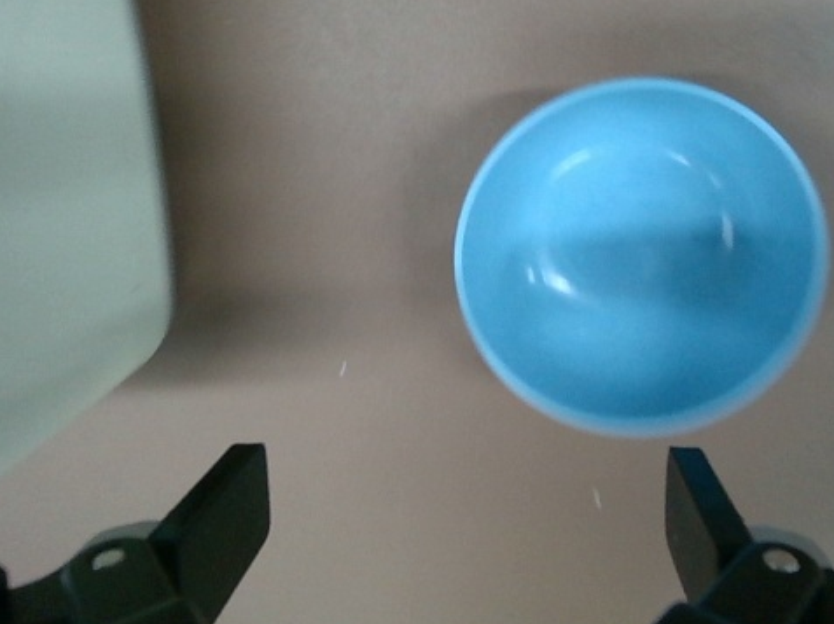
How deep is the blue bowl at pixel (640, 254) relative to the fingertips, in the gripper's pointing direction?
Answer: Approx. 0.131 meters
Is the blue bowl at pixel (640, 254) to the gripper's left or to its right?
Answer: Right
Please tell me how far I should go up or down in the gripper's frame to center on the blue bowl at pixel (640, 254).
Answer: 0.041 meters up
